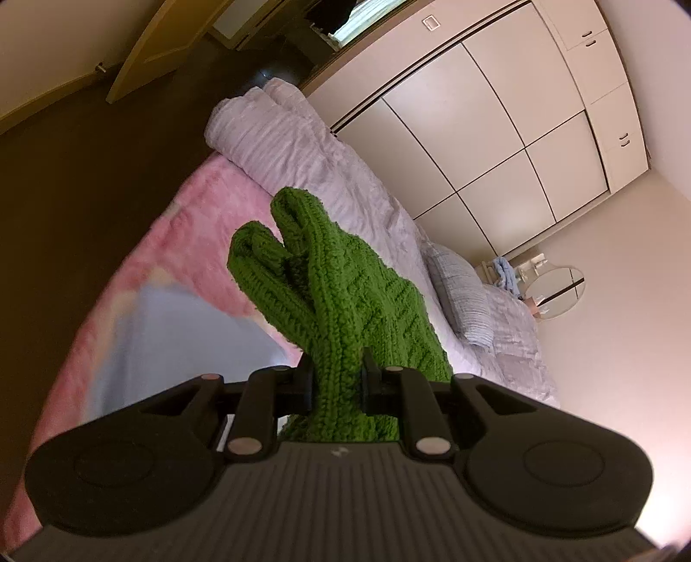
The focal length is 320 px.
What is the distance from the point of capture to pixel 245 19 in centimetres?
187.9

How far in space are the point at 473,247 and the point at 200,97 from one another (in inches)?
83.68

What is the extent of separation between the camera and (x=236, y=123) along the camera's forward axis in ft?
1.895

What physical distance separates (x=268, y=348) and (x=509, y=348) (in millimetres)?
1368

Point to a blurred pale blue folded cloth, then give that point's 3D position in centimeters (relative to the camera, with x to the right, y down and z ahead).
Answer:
(173, 329), at (-15.3, 4.7, 27.6)

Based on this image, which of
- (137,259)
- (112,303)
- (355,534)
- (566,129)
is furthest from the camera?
(566,129)

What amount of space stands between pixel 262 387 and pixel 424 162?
6.526 ft

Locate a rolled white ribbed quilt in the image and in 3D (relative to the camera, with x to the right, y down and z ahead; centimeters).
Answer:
[294,143], at (-8.6, -27.8, 62.4)

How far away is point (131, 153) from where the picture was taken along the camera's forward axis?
999 mm

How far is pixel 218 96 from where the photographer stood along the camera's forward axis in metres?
1.599

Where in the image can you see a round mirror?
(557, 292)

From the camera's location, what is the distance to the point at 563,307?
6.104 ft

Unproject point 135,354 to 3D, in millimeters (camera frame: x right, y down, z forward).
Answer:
(-171, 65, 234)

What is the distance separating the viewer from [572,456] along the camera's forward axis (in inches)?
1.84

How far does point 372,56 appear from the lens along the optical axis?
139.6 centimetres

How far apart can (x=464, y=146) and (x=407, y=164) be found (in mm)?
383

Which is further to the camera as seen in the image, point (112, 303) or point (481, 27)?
point (481, 27)

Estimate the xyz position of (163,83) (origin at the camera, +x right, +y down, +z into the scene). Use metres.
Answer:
(-0.888, -1.006, 1.278)

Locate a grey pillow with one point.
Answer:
[462,294]

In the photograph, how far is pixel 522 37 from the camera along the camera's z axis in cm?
121.4

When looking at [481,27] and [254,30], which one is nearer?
[481,27]
